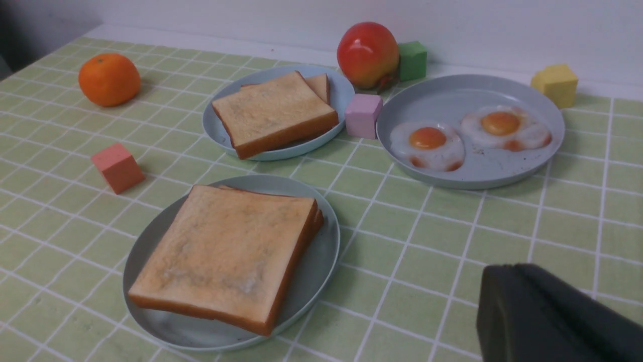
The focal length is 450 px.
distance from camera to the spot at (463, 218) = 41.1 cm.
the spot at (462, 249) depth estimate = 38.6 cm.
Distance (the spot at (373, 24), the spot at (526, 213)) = 28.4 cm.
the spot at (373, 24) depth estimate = 54.2 cm.
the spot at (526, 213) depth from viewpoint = 40.6 cm.
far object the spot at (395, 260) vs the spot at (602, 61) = The spot at (602, 61).
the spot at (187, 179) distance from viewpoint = 50.8 cm.
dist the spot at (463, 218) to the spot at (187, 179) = 29.9 cm.
